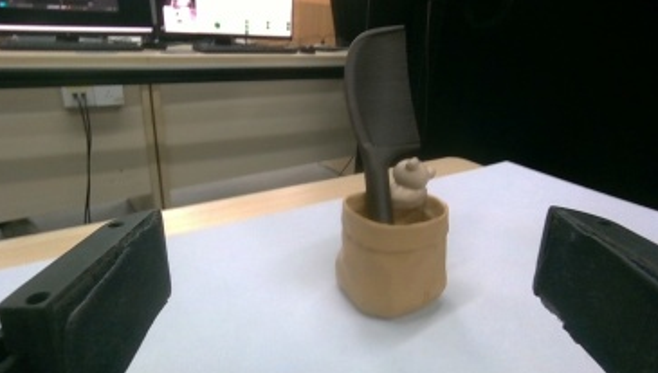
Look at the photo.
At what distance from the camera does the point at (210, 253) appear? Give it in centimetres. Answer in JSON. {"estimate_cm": 34.7}
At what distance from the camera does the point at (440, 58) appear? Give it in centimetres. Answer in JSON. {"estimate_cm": 147.8}
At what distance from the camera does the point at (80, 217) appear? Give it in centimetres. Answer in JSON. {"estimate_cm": 142.0}
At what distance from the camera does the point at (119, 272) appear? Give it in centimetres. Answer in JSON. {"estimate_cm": 6.9}
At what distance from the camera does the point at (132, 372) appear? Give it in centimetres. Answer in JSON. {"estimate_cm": 22.3}
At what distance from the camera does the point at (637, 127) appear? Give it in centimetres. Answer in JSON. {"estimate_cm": 96.1}
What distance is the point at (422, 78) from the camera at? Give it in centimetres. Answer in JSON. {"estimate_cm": 147.5}
